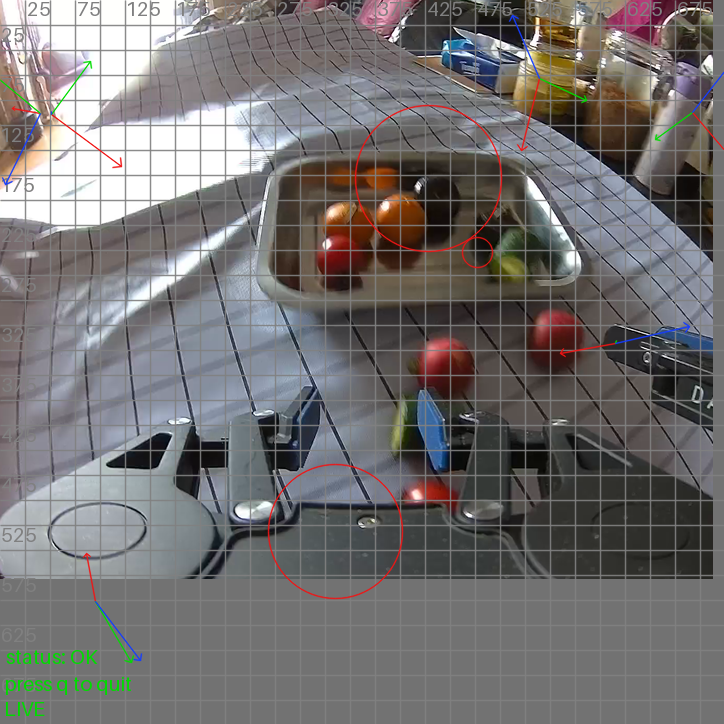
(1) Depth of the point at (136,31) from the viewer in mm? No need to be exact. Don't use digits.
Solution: two thousand nine hundred fifty-one millimetres
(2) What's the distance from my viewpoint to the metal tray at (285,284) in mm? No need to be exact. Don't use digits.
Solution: two hundred sixty-two millimetres
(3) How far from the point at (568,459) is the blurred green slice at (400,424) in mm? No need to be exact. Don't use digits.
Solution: one hundred thirty-seven millimetres
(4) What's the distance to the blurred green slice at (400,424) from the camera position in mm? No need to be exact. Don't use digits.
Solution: one hundred ninety-nine millimetres
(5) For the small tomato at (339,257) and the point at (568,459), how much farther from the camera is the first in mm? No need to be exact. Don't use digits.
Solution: two hundred two millimetres
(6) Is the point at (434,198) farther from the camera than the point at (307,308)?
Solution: yes
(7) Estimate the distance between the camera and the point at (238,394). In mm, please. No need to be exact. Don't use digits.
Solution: two hundred thirty millimetres
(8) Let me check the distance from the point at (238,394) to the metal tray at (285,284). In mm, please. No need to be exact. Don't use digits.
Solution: eighty millimetres
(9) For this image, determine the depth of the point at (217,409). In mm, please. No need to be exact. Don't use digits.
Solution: two hundred twenty-three millimetres
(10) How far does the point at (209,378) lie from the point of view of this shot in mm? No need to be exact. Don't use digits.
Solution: two hundred thirty-seven millimetres
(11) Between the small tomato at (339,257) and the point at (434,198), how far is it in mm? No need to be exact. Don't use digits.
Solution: one hundred five millimetres
